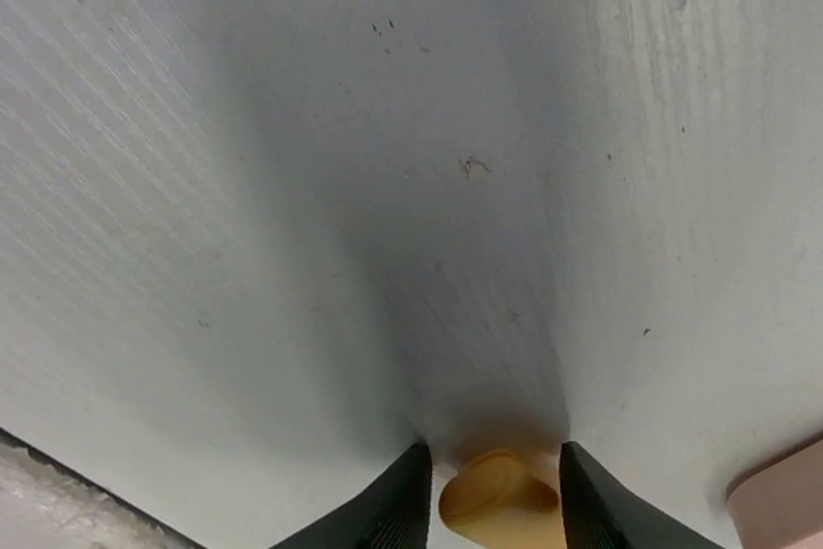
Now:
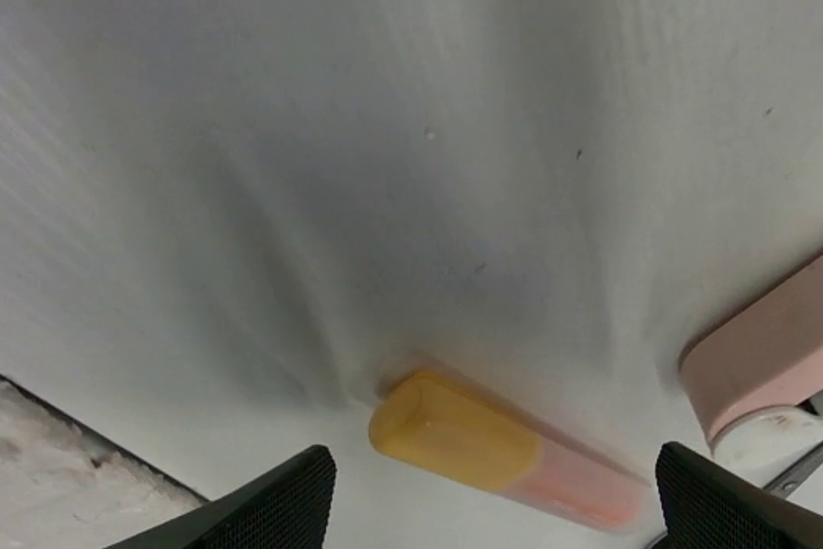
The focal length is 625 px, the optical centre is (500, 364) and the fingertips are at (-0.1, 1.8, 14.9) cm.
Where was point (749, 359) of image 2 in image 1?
[799, 506]
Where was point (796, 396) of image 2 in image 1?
out of view
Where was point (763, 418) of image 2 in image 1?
out of view
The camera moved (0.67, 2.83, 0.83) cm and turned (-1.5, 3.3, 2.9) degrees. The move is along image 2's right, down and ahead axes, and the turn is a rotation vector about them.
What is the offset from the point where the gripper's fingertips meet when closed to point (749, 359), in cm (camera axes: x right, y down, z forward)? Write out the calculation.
Same point in image 1: (799, 506)
Lens distortion: small
With the camera's turn undone = (799, 506) rotated by (1.5, -3.3, -2.9) degrees = (761, 472)
Disparity in y = 472 - 359 = 113 px
Pixels from centre = 472 - 364 = 108 px
Depth = (focal length × move down - pixels from centre × move ahead) / disparity = (625 × 2.83 - 108 × 0.83) / 113 = (1768.75 - 89.64) / 113 = 1679.11 / 113 = 14.9 cm
Right of the camera = (x - centre x) × depth / focal length = (749 - 500) × 14.9 / 625 = 5.9 cm
Down from the camera = (y - centre y) × depth / focal length = (359 - 364) × 14.9 / 625 = -0.1 cm
From the fingertips = (right, down, depth) - fingertips = (5.9, -0.1, 14.9) - (-0.1, 1.8, 14.9) = (6.0, -1.9, 0.0) cm
Between the fingers? no
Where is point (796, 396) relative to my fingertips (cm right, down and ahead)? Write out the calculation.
Same point in image 1: out of view, so can't triangulate
Depth ≈ 14.8 cm
Right of the camera = (x - centre x) × depth / focal length = (796 - 500) × 14.8 / 625 = 7.0 cm
Down from the camera = (y - centre y) × depth / focal length = (396 - 364) × 14.8 / 625 = 0.8 cm
From the fingertips = (right, down, depth) - fingertips = (7.0, 0.8, 14.8) - (-0.1, 1.8, 14.9) = (7.1, -1.0, -0.1) cm
Between the fingers? no
